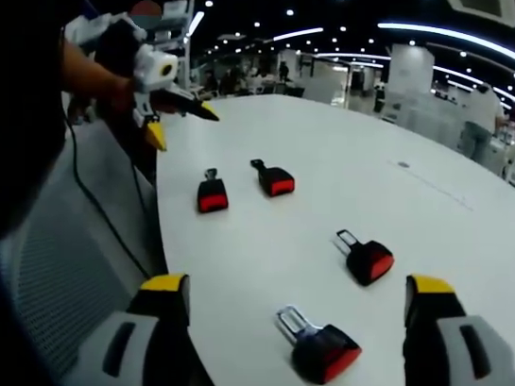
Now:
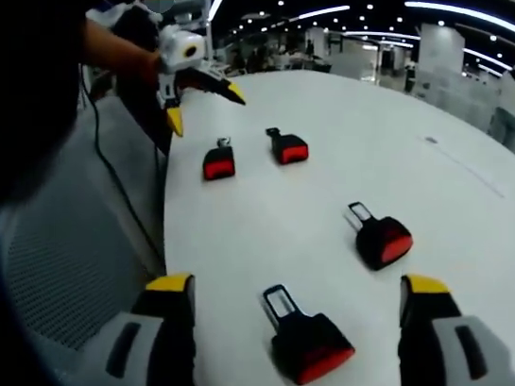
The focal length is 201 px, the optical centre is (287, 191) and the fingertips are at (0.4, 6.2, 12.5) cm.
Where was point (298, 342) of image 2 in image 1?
[315, 348]
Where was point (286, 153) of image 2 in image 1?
[275, 186]
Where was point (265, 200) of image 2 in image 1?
[260, 231]
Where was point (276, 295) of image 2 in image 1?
[287, 315]
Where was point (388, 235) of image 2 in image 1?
[373, 256]
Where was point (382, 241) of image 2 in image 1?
[369, 261]
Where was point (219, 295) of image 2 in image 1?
[235, 319]
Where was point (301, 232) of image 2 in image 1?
[298, 258]
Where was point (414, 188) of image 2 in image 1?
[390, 212]
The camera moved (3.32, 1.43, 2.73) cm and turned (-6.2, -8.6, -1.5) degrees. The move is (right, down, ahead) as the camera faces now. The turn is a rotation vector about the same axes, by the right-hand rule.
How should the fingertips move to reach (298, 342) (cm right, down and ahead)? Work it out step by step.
Same point in image 1: (315, 348)
Lens distortion: too large to triangulate
Estimated depth ≈ 10.8 cm
Right of the camera ≈ 0.7 cm
Down from the camera ≈ 10.2 cm
Offset = (right, down, depth) - fingertips = (0.7, 10.2, 10.8) - (0.4, 6.2, 12.5) = (0.3, 4.0, -1.7) cm
Between the fingers? no
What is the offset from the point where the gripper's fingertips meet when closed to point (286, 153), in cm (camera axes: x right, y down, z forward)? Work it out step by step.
Same point in image 1: (275, 186)
Lens distortion: small
Corrected for the turn = (275, 186) rotated by (6.2, 8.6, 1.5) degrees = (306, 164)
Disparity in x = 306 - 286 = 20 px
Pixels from centre = 306 - 287 = 19 px
Depth = (focal length × move right - pixels from centre × move ahead) / disparity = (201 × 3.32 - 19 × 2.73) / 20 = (667.32 - 51.87) / 20 = 615.45 / 20 = 30.8 cm
Right of the camera ≈ -0.2 cm
Down from the camera ≈ -6.0 cm
Offset = (right, down, depth) - fingertips = (-0.2, -6.0, 30.8) - (0.4, 6.2, 12.5) = (-0.6, -12.2, 18.3) cm
Between the fingers? no
